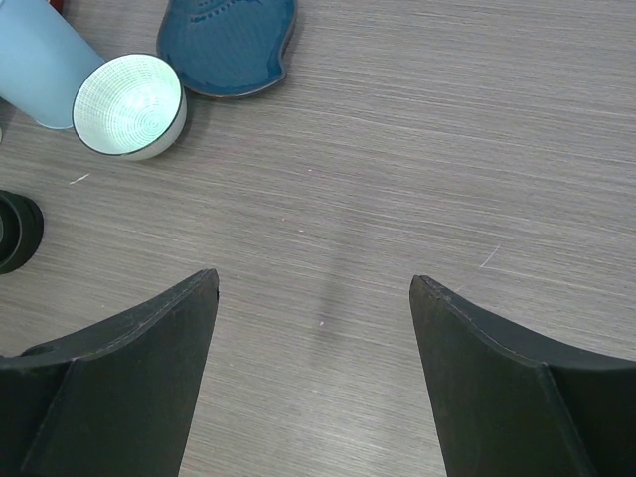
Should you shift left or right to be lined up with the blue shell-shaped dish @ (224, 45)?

Left, no doubt.

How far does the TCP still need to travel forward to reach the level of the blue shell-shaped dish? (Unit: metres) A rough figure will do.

0.35 m ahead.

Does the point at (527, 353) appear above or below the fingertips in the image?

In the image, the point at (527, 353) is below the fingertips.

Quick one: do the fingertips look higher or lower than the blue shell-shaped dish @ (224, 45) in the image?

The fingertips are lower in the image.

